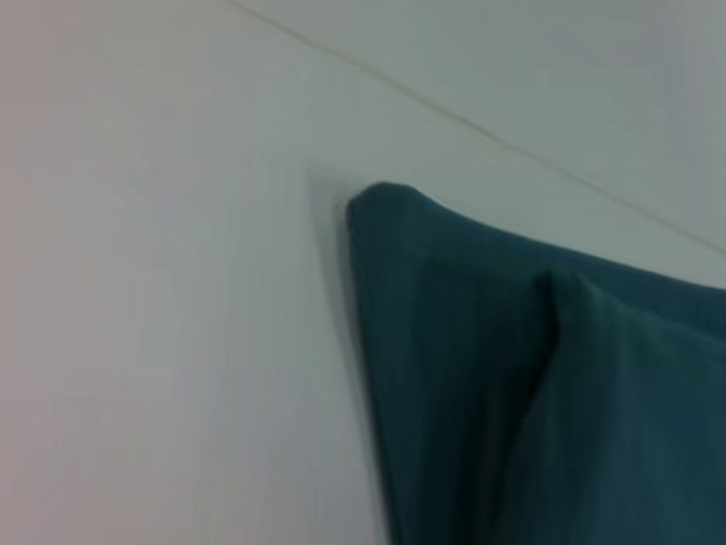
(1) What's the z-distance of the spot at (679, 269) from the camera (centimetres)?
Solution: 36.8 centimetres
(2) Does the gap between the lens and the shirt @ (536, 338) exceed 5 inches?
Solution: yes
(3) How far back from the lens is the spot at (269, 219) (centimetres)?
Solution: 25.8 centimetres
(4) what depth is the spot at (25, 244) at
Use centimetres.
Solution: 21.3 centimetres
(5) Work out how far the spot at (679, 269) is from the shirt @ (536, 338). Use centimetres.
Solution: 12.0 centimetres
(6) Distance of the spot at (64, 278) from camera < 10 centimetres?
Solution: no
